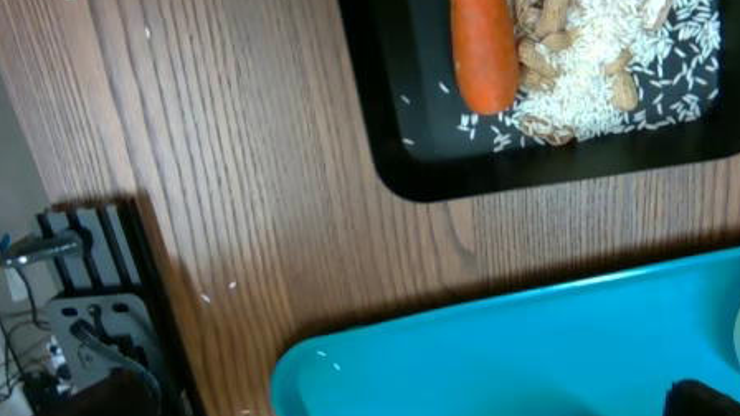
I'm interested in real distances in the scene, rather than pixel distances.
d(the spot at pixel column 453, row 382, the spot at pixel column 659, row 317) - 5.3 inches
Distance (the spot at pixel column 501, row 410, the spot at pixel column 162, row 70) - 11.6 inches
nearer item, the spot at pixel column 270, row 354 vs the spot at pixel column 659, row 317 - the spot at pixel column 659, row 317
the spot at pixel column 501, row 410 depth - 13.7 inches
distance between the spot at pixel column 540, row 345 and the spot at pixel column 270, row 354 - 7.0 inches
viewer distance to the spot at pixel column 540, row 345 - 12.9 inches
